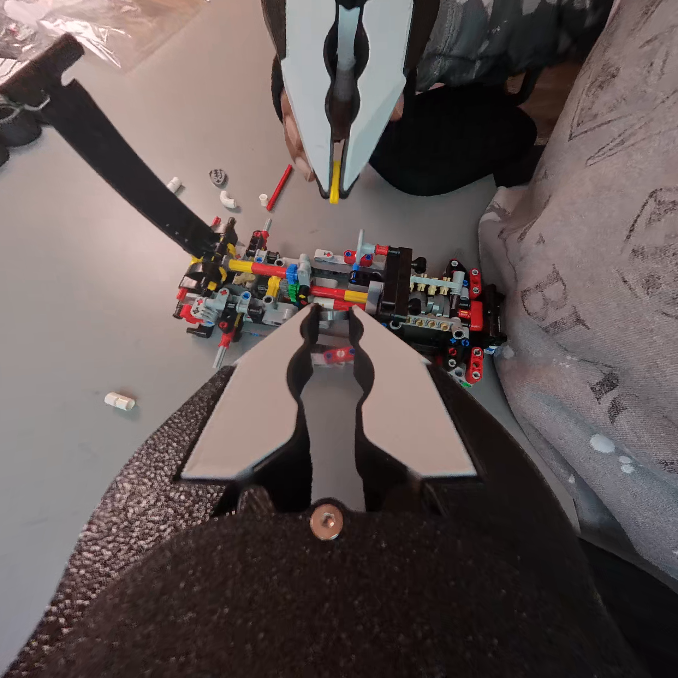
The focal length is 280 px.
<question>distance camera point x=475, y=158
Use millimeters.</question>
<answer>276 mm</answer>
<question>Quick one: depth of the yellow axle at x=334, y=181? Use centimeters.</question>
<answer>14.8 cm</answer>
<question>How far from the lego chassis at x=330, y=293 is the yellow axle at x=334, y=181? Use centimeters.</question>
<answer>7.4 cm</answer>
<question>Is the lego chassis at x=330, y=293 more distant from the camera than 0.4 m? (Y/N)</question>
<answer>N</answer>
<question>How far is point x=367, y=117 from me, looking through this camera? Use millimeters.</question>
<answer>139 mm</answer>
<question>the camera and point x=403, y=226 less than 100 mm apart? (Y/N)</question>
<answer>N</answer>
